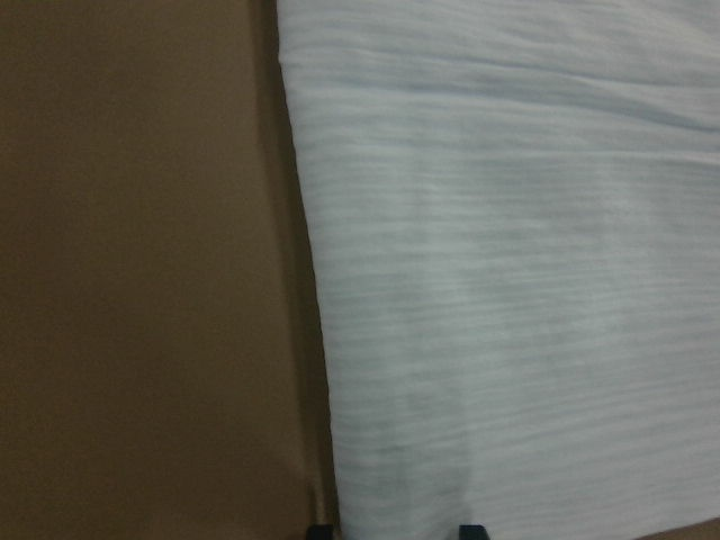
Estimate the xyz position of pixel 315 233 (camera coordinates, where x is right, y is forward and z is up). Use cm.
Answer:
(-1.3, 14.9, 1.1)

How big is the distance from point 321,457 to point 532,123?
4.90 inches

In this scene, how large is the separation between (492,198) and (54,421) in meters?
0.14

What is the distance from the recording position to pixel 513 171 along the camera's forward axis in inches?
6.58

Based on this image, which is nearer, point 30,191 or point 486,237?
point 30,191

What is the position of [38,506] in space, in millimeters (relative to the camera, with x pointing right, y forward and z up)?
(-83, 134, -60)

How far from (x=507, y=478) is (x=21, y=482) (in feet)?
0.44

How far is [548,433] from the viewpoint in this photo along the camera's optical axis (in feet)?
0.53

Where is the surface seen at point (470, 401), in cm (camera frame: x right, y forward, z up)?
(3.3, 15.5, -3.8)

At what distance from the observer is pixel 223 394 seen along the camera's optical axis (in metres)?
0.15

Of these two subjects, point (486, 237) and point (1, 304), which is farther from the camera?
point (486, 237)

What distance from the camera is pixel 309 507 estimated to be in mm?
151

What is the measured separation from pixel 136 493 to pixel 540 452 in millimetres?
117

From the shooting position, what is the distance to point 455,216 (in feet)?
0.52

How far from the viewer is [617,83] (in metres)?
0.18

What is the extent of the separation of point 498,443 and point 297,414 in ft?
0.20

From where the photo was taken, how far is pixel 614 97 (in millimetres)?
182

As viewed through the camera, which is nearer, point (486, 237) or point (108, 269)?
point (108, 269)

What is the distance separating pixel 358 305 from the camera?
14.8cm

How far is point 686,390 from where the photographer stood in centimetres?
17.9

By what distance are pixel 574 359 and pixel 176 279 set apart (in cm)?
12.5
